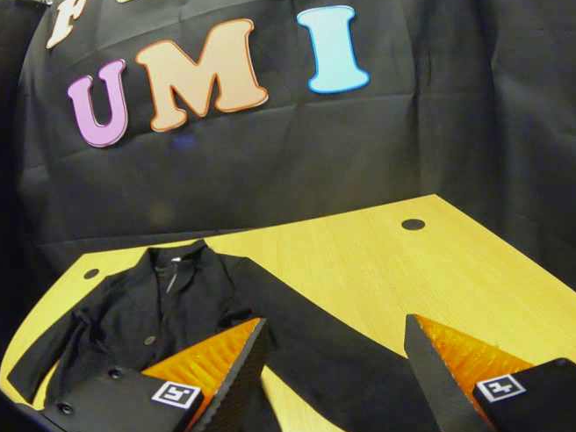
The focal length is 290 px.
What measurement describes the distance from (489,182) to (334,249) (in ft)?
1.95

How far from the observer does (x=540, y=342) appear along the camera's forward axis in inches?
8.15

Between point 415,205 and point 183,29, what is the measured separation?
862mm

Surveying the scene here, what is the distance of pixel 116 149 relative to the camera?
805 millimetres

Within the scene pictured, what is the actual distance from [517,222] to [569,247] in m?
0.21

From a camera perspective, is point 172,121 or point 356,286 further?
point 172,121

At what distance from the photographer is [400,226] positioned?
1.869 feet

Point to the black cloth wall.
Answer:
[560, 95]

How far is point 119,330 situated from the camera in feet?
1.26

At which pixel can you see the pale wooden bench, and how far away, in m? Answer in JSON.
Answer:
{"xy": [438, 270], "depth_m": 0.400}

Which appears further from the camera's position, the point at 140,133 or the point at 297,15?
the point at 140,133

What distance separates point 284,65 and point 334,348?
0.73 meters

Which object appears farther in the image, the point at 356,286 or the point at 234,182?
the point at 234,182

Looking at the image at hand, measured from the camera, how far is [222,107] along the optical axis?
2.411 ft

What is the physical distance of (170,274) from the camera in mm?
529

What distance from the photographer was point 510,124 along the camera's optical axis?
2.064 ft

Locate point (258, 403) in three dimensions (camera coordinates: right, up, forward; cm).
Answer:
(-4.0, -22.8, 24.9)

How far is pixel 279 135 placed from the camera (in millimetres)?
751

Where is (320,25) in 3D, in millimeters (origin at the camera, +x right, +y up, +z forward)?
(67, 578, 618)
